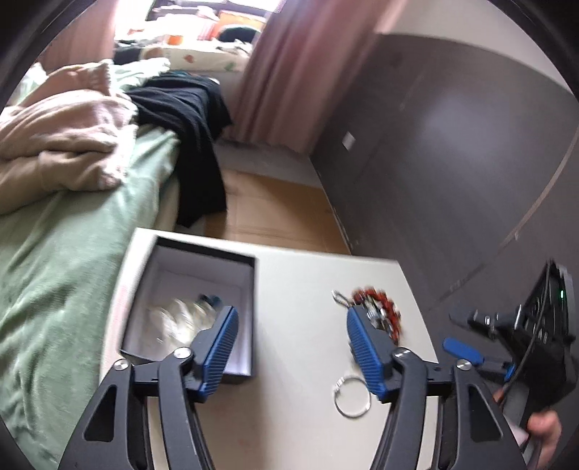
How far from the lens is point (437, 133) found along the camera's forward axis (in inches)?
23.88

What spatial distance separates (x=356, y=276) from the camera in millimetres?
323

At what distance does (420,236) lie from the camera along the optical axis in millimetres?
689

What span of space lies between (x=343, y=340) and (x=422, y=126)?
0.865 meters

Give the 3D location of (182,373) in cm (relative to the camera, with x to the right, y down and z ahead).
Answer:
(-3.9, 4.3, 6.4)

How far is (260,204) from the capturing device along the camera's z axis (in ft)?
3.458

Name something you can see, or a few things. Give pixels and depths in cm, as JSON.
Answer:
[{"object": "black box", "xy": [203, 315], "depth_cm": 17.6}]

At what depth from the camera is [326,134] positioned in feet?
4.578

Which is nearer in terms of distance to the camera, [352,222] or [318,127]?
[352,222]

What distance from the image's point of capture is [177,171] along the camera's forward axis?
55.7 cm

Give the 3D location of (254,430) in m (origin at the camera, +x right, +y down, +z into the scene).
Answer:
(-0.033, 0.159, 0.149)

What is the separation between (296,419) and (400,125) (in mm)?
1051

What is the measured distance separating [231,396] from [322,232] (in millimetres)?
960

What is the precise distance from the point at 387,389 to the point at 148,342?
19.3 centimetres

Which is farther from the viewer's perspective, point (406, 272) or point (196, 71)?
point (196, 71)

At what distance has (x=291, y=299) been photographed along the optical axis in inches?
10.18

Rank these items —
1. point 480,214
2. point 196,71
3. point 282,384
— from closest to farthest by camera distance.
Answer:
point 282,384 < point 480,214 < point 196,71

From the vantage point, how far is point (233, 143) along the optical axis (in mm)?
1363
